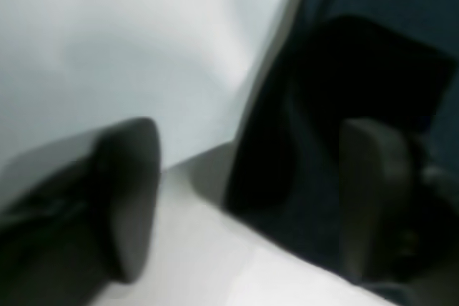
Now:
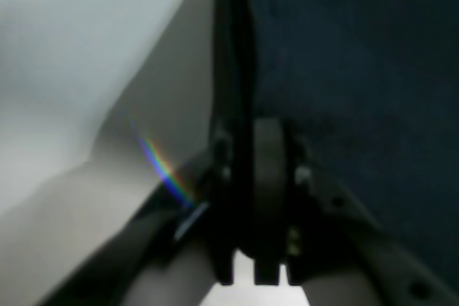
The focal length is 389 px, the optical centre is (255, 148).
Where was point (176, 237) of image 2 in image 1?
on the gripper
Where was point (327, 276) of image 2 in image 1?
on the gripper
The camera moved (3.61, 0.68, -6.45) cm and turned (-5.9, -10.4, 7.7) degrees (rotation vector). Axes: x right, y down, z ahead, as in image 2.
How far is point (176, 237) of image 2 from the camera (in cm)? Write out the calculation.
In image 1: it moves with the camera, so can't triangulate
Depth ≈ 7.6 cm
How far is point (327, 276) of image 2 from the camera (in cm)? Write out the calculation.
In image 1: it moves with the camera, so can't triangulate
Depth ≈ 8.1 cm
